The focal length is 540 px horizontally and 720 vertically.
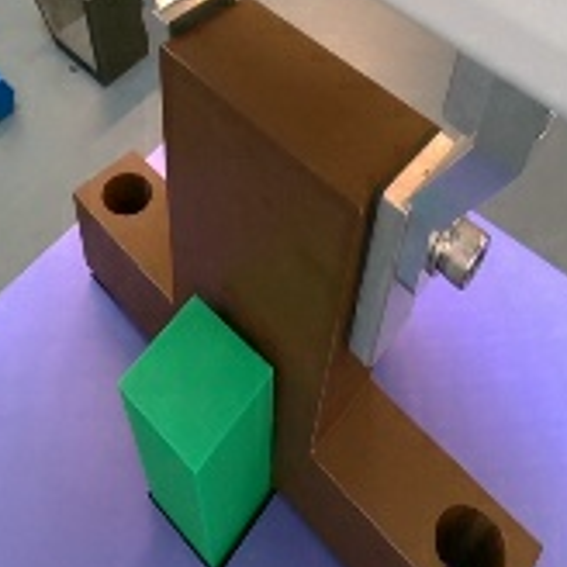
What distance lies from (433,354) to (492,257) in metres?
0.049

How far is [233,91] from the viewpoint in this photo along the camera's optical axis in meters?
0.127

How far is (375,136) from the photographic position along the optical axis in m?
0.123

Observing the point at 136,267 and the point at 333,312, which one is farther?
the point at 136,267

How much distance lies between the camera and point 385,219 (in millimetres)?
113

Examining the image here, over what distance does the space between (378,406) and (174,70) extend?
9.8cm

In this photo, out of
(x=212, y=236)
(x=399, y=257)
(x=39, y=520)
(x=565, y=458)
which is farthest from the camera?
(x=565, y=458)

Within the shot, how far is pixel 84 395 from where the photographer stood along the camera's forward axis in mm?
199

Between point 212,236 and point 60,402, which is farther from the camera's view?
point 60,402

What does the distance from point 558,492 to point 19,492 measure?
0.615 ft

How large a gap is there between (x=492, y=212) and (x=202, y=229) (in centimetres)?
22.6

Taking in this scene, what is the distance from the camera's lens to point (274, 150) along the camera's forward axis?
0.120m

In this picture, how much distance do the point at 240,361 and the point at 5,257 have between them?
0.217 metres

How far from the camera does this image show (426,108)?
0.372 meters

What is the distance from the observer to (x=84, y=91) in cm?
37.7

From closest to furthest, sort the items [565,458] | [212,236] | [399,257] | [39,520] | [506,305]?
[399,257] < [212,236] < [39,520] < [565,458] < [506,305]

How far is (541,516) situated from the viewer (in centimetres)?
18.4

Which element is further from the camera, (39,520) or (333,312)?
(39,520)

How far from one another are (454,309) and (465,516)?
0.078 meters

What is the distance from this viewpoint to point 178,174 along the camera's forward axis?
0.152 meters

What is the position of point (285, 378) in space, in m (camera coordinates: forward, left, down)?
(0.153, 0.000, 0.020)

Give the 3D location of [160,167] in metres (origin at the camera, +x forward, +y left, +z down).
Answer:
(0.259, 0.059, -0.041)

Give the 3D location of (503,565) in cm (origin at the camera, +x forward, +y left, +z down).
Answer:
(15.2, -6.2, 6.0)
